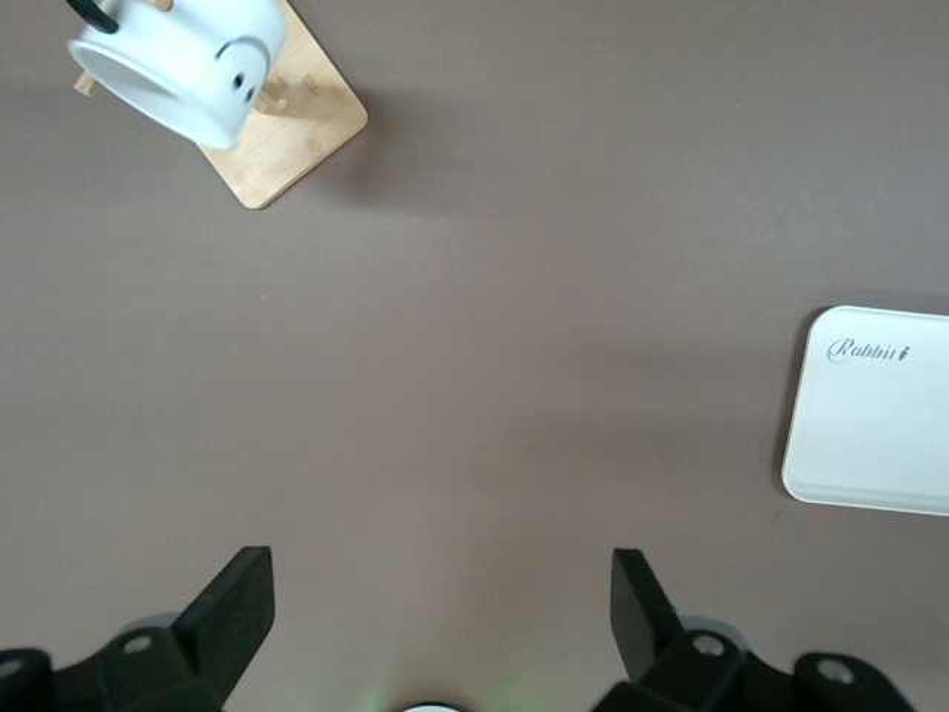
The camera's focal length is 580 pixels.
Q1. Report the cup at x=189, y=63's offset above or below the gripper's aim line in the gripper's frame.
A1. up by 21.0cm

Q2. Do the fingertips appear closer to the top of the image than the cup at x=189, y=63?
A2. no

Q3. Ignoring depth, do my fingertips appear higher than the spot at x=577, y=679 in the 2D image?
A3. yes

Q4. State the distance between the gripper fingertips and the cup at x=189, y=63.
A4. 30.4cm

